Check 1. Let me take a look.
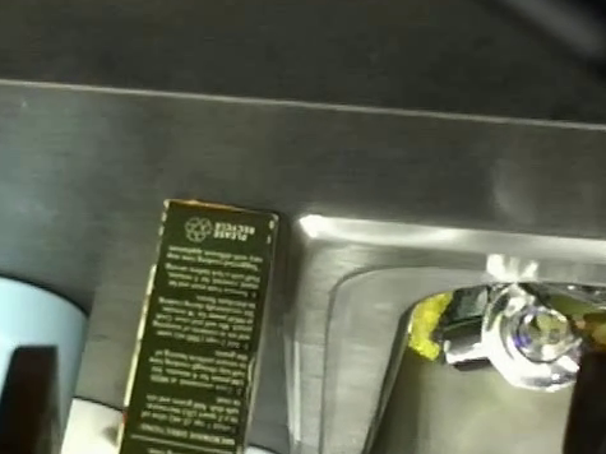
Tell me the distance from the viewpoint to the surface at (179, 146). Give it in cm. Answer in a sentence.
Looking through the camera, the surface at (179, 146) is about 25.3 centimeters away.
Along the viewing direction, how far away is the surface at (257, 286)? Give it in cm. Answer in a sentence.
The surface at (257, 286) is at a depth of 27.2 centimeters.
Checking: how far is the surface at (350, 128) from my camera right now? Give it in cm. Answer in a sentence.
The surface at (350, 128) has a depth from the camera of 23.4 centimeters.
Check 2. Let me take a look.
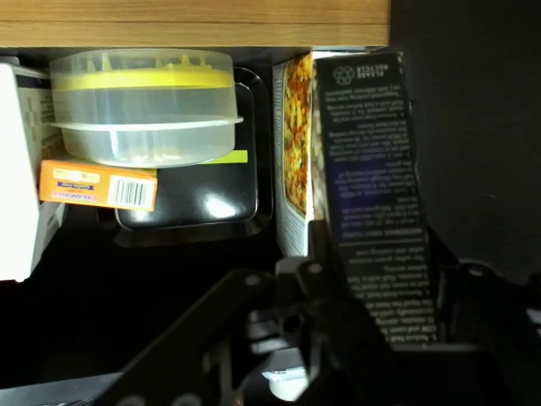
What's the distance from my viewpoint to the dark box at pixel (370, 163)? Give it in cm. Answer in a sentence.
The camera is separated from the dark box at pixel (370, 163) by 14.1 centimeters.
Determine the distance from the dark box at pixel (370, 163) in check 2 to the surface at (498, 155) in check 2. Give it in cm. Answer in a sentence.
The distance separating the dark box at pixel (370, 163) in check 2 and the surface at (498, 155) in check 2 is roughly 15.6 centimeters.
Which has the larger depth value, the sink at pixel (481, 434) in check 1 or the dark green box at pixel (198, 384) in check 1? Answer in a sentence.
Between the dark green box at pixel (198, 384) in check 1 and the sink at pixel (481, 434) in check 1, the one that lies farther from the camera is the sink.
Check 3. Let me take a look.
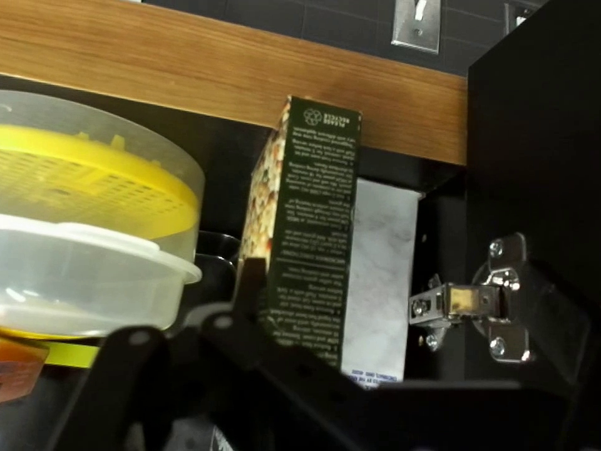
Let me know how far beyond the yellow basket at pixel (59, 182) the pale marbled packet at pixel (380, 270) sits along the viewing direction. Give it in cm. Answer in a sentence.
Subtracting the depth of the yellow basket at pixel (59, 182) from that of the pale marbled packet at pixel (380, 270) gives 3.5 centimeters.
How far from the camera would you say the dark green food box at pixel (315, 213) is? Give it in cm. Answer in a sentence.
The dark green food box at pixel (315, 213) lies at roughly 18.8 centimeters from the camera.
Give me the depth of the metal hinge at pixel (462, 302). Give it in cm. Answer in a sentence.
The distance from the camera to the metal hinge at pixel (462, 302) is 21.2 centimeters.
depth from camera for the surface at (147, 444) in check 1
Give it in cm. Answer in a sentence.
Measured from the camera, the surface at (147, 444) in check 1 is 25.1 centimeters away.
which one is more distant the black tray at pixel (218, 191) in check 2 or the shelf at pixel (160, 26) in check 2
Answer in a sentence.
Depth comparison of the black tray at pixel (218, 191) in check 2 and the shelf at pixel (160, 26) in check 2: the farther is the black tray.
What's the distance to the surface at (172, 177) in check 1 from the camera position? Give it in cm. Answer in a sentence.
From where the picture was taken, the surface at (172, 177) in check 1 is about 27.2 centimeters away.
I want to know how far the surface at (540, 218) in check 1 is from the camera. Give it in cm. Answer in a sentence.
The surface at (540, 218) in check 1 is at a depth of 26.6 centimeters.
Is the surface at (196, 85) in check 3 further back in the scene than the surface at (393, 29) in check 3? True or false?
False.
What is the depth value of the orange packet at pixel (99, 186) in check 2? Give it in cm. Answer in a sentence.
The camera sees the orange packet at pixel (99, 186) in check 2 at a depth of 41.2 centimeters.
